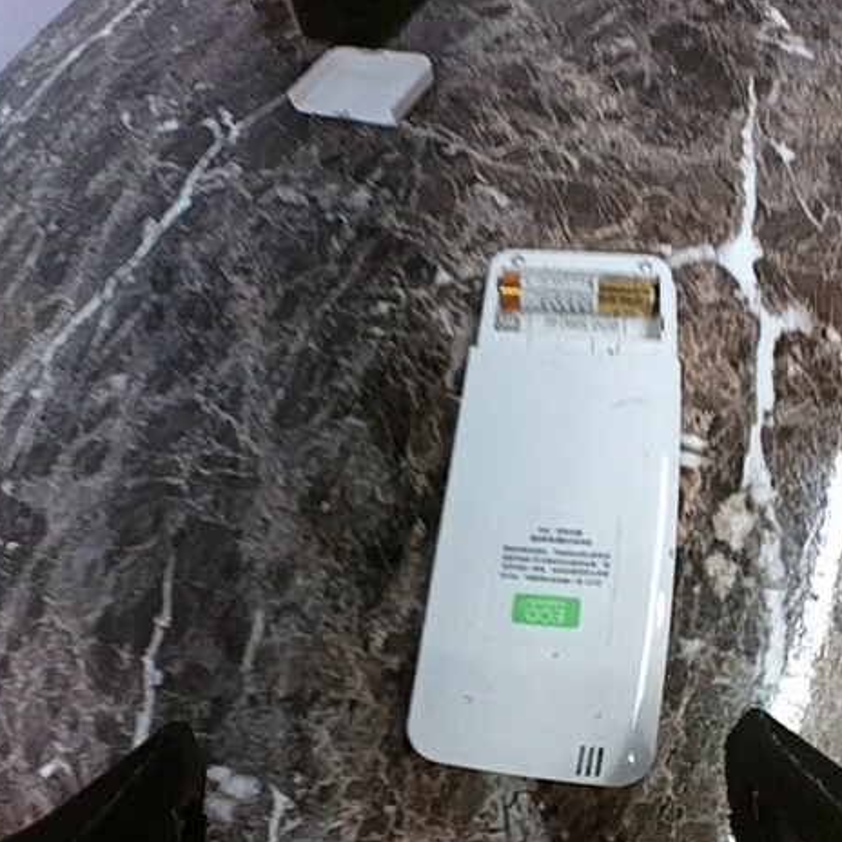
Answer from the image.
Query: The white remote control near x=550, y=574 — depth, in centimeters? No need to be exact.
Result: It's roughly 13 centimeters from the lens.
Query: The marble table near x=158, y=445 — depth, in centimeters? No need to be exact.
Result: It's roughly 19 centimeters from the lens.
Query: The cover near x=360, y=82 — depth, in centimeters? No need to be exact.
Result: It's roughly 23 centimeters from the lens.
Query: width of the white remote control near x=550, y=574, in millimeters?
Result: I'd say 54 millimeters.
